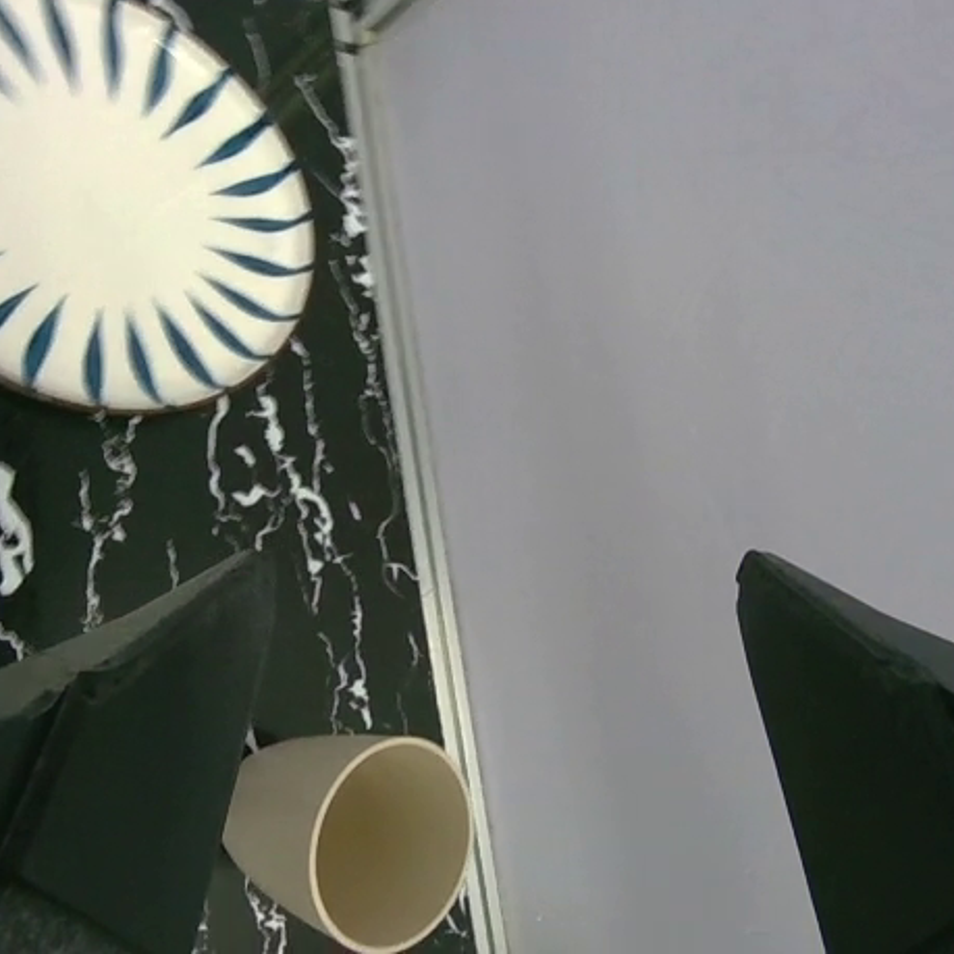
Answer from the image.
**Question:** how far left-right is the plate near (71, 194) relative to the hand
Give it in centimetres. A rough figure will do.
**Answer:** left: 20

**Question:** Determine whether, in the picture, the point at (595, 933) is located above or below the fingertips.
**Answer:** Below

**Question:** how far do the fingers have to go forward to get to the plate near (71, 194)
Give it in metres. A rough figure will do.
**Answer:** 0.25

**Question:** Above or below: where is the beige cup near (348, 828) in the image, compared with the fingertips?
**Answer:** Below

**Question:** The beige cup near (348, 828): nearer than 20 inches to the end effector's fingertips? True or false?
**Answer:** True

